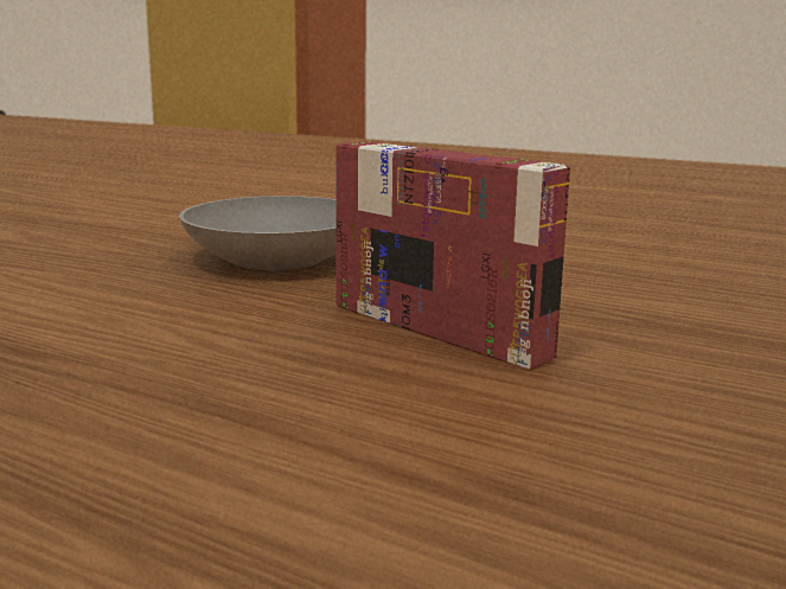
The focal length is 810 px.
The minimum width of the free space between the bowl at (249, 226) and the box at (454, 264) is 3 cm.
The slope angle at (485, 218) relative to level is 90°.
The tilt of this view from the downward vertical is 73°.
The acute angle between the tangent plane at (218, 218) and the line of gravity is 39°.
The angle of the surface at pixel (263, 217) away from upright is 43°.
